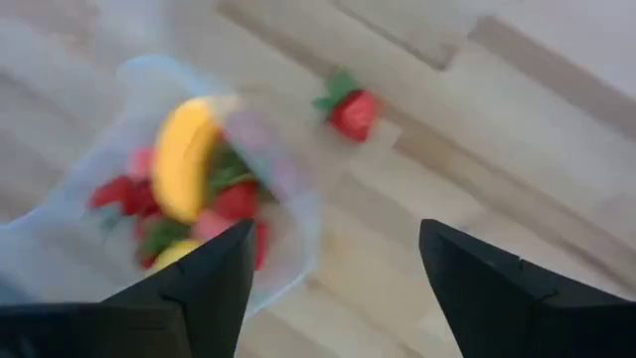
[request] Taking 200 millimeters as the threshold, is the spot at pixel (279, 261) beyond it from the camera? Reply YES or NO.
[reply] YES
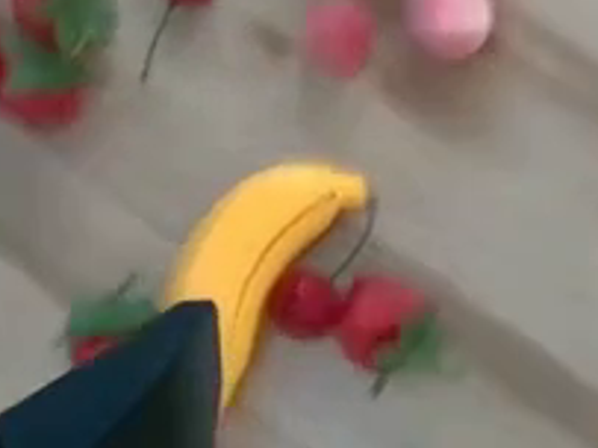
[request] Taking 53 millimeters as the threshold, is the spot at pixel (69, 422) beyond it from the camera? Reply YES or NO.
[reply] YES
